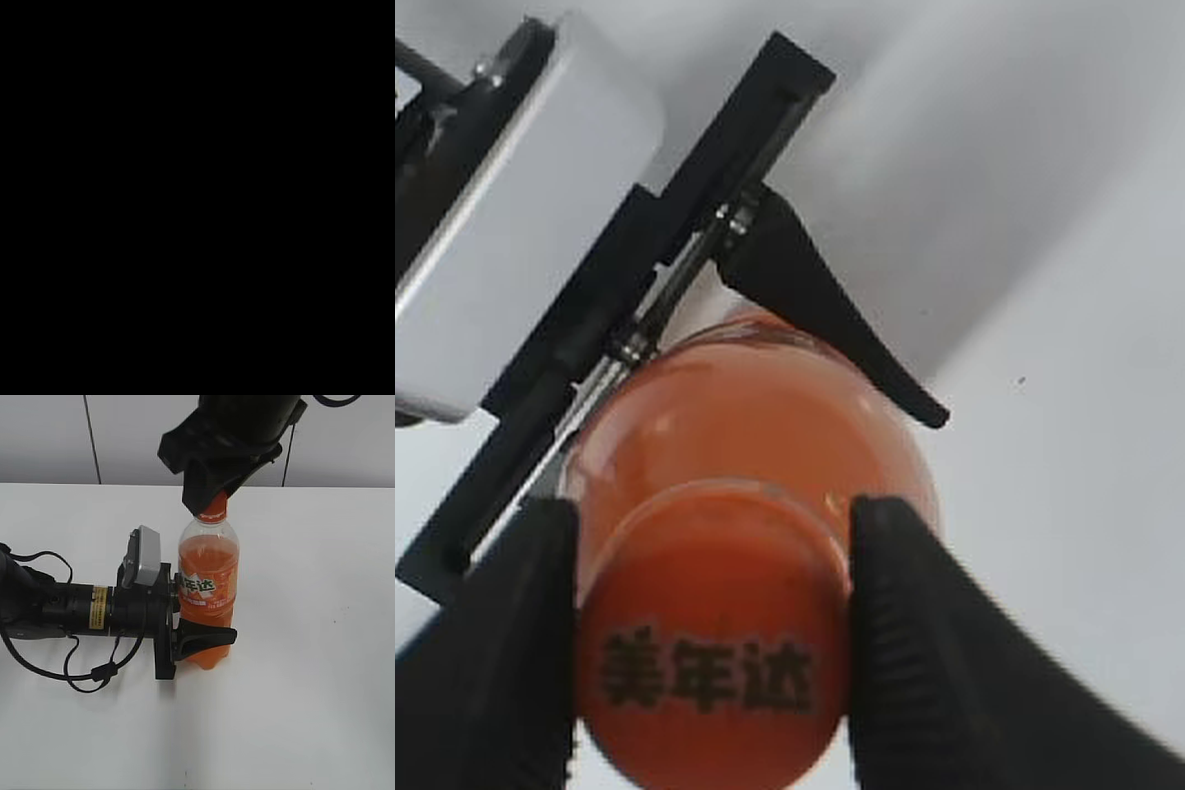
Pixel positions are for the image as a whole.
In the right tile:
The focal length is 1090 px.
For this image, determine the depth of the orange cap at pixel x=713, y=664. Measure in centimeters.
I'd estimate 11.2 cm.
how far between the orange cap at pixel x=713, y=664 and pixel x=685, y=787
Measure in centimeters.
Roughly 1.3 cm.
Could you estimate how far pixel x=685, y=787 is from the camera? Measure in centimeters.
About 11.3 cm.
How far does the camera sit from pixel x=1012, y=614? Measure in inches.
About 14.1 in.
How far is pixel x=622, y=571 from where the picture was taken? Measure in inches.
Estimated at 4.4 in.
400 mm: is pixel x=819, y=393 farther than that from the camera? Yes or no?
No
